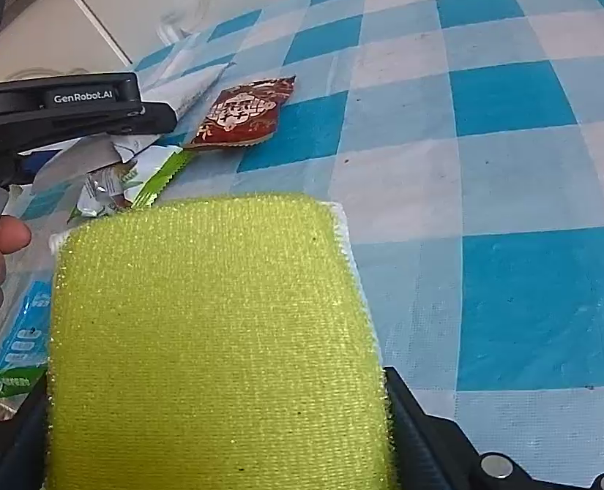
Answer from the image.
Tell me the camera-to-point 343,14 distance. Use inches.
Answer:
12.5 inches
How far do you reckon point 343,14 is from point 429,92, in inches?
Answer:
5.9 inches
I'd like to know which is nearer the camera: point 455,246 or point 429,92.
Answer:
Point 455,246
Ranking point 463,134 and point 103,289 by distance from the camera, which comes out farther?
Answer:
Point 463,134
